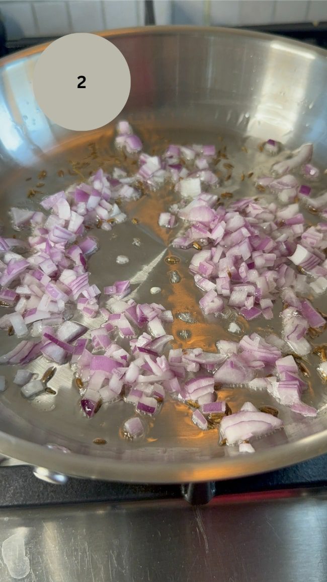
[INFO] farthest of point (86,328) and the chopped red onion located at (248,425): point (86,328)
[INFO] point (315,417) depth: 432 mm
[INFO] point (41,278) distance to camera: 508 mm
[INFO] point (143,362) depth: 457 mm
[INFO] direct distance the chopped red onion located at (248,425)–point (143,362): 83 mm
